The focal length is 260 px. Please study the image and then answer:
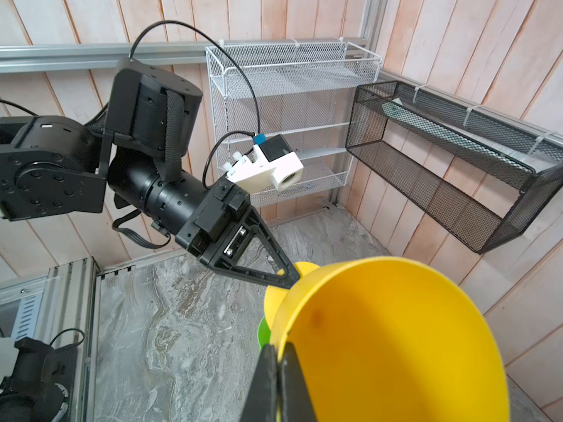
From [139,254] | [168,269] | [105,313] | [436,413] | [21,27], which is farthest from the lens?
[139,254]

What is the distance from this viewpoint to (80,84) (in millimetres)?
449

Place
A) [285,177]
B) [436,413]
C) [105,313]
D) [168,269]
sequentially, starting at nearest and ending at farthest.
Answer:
1. [436,413]
2. [285,177]
3. [105,313]
4. [168,269]

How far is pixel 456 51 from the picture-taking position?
48.6 centimetres

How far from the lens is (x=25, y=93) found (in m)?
0.424

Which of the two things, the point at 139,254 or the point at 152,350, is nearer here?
the point at 152,350

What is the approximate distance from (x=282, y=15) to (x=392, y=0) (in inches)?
9.77

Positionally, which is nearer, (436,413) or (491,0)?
(436,413)

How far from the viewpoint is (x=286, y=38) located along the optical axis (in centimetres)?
55.9

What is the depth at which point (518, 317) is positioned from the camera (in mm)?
489

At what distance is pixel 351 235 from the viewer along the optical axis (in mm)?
761

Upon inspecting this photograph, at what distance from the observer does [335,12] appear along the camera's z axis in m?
0.573

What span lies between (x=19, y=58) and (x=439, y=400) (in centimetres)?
62.0

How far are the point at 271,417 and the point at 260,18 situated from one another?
2.012ft

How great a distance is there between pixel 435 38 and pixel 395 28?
0.333 ft

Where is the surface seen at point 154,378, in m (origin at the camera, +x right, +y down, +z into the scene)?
(-0.228, 0.283, 0.461)

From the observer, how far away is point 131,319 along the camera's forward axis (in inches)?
21.23

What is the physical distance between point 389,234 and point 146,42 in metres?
0.697

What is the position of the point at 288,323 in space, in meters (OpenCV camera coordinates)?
(0.002, 0.035, 0.087)

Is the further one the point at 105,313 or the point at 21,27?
the point at 105,313

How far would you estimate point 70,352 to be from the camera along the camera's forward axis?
478mm

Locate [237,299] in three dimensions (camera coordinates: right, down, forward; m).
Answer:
(-0.101, 0.189, 0.587)

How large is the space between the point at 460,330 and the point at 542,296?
50.4cm
